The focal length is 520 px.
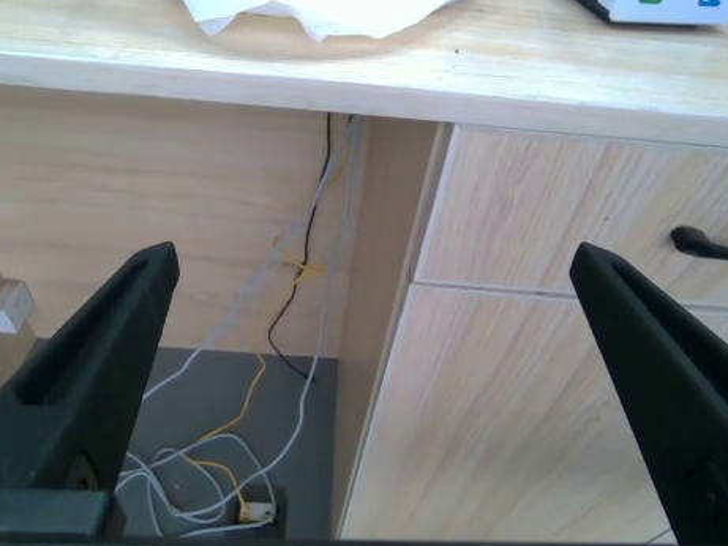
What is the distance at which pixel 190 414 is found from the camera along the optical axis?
1117 mm

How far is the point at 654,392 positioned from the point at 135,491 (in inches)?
44.10

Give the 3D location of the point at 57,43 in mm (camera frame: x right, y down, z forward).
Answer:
(-174, -130, 289)

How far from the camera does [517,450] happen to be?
614 millimetres

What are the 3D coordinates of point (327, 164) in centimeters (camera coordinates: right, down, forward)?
(-6.0, -17.3, 84.5)

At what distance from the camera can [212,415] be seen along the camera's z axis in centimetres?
111.9

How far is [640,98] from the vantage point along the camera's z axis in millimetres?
298

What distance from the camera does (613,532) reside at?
2.555ft

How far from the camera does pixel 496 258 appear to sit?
0.393m

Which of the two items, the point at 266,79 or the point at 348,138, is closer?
the point at 266,79

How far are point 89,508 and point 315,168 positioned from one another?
0.818 m

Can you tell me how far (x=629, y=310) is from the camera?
11.2 centimetres

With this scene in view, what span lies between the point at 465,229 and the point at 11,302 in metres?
1.038

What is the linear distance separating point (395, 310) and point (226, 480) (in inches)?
30.18

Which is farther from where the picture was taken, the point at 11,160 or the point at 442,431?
the point at 11,160

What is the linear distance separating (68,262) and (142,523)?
1.752 ft

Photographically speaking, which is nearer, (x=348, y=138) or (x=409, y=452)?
(x=409, y=452)

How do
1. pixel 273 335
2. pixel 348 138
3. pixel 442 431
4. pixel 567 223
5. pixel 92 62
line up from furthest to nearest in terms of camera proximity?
pixel 273 335 > pixel 348 138 > pixel 442 431 > pixel 567 223 > pixel 92 62

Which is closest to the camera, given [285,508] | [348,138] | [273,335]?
[348,138]

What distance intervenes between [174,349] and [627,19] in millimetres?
1127

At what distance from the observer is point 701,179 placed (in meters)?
0.334

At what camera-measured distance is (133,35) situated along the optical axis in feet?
1.004

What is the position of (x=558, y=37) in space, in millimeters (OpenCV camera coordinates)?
(120, -146, 332)
